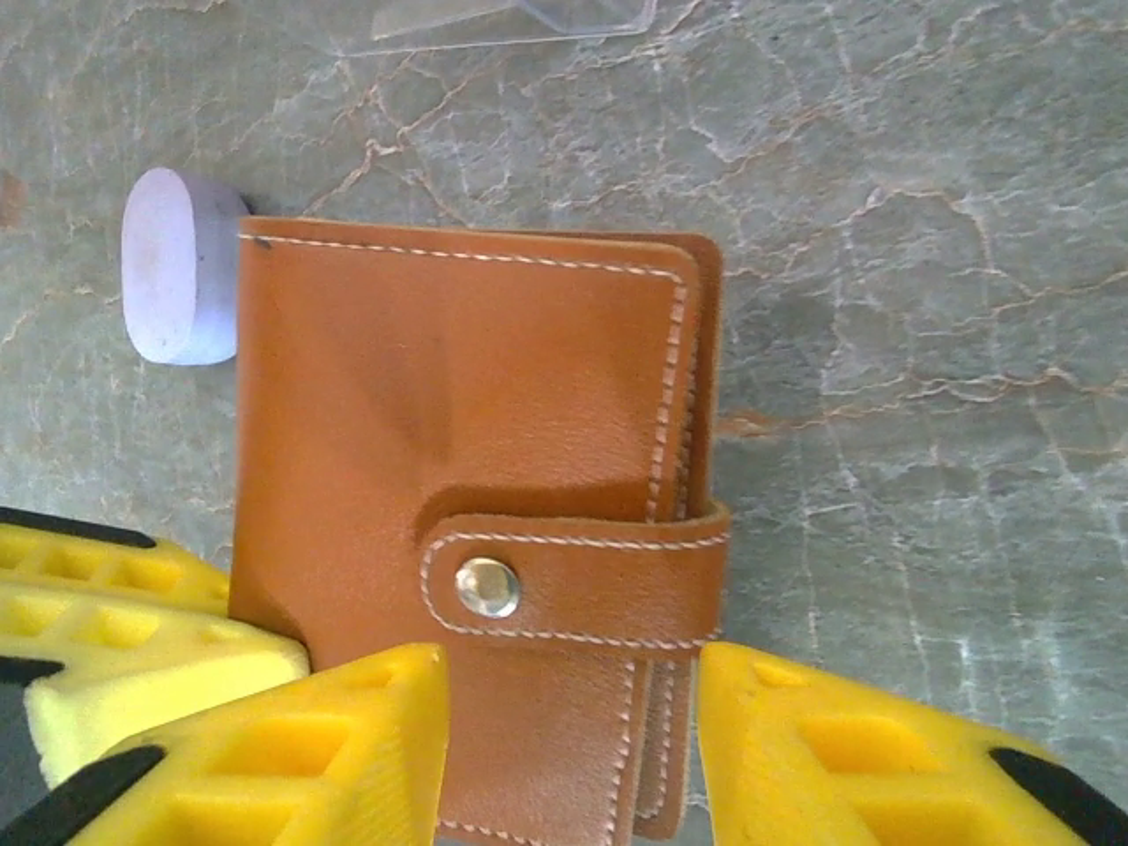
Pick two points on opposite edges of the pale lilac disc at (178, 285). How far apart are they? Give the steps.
Real size ≈ 5.6 cm
Edge pixels: (170, 363), (191, 177)
Apparent size = √((191 - 170)² + (363 - 177)²) = 187 px
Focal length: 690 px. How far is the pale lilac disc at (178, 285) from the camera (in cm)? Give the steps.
Depth = focal length × real size / apparent size = 690 × 5.6 / 187 = 20.7 cm
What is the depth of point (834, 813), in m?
0.054
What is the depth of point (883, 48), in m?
0.128
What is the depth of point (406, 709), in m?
0.073
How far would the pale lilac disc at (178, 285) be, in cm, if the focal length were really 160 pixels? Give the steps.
Depth = focal length × real size / apparent size = 160 × 5.6 / 187 = 4.8 cm
